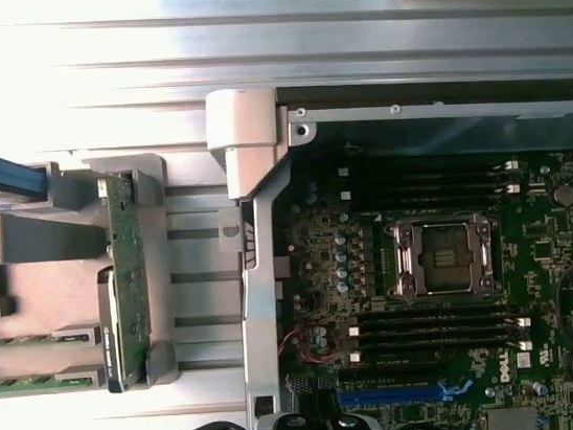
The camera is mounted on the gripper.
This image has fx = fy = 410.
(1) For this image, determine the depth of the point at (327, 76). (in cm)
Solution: The point at (327, 76) sits about 39.3 cm away.
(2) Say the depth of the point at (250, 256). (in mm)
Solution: I'd say 228 mm.
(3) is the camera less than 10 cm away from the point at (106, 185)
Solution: no
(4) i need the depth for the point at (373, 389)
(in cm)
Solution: About 35.2 cm.
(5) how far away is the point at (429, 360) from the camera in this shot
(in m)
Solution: The depth is 0.355 m.
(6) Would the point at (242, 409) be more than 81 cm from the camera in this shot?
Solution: no
